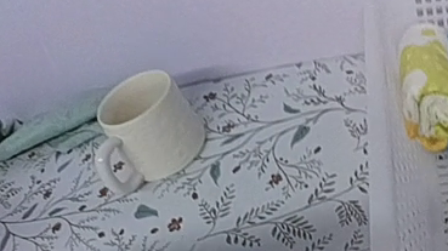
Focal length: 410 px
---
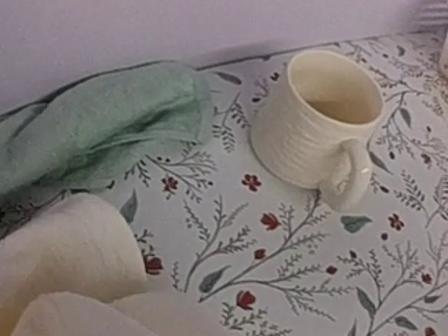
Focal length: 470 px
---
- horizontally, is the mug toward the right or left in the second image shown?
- Right.
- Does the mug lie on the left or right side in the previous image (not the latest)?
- Left.
